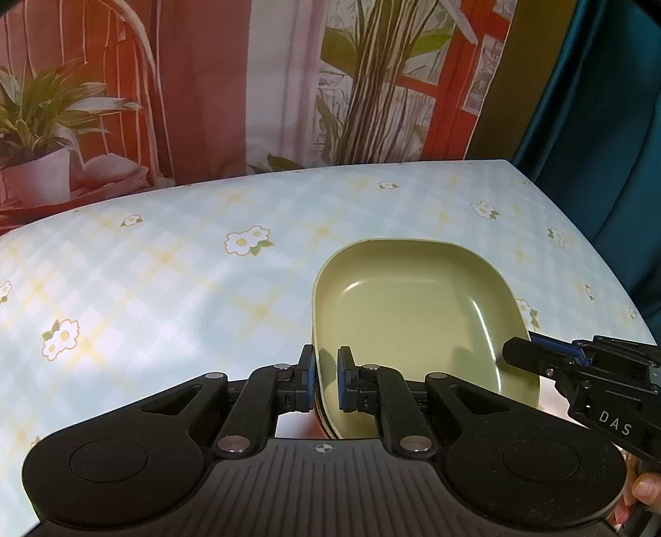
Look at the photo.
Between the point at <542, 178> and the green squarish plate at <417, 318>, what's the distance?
22.7 in.
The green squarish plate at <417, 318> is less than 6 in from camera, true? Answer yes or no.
No.
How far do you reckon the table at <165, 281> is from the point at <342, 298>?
5.8 in.
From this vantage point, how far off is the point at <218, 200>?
12.1 in.
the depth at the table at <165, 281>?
9.1 in.
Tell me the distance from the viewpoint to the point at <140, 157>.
13.3 in.
